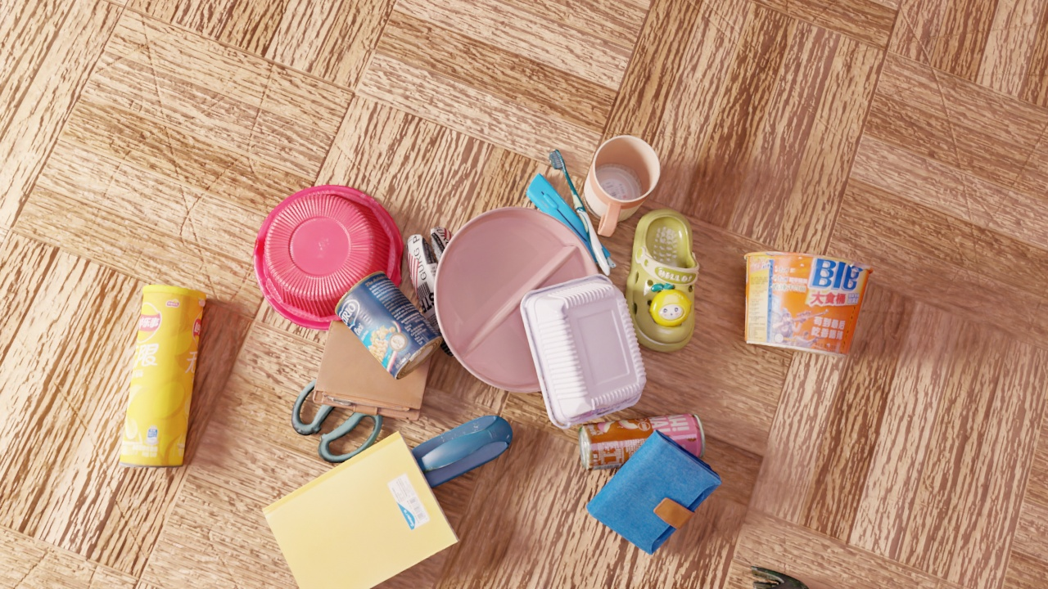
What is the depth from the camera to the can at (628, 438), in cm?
92.3
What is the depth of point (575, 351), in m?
0.880
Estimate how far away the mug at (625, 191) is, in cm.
95.1
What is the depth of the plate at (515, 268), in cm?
92.5
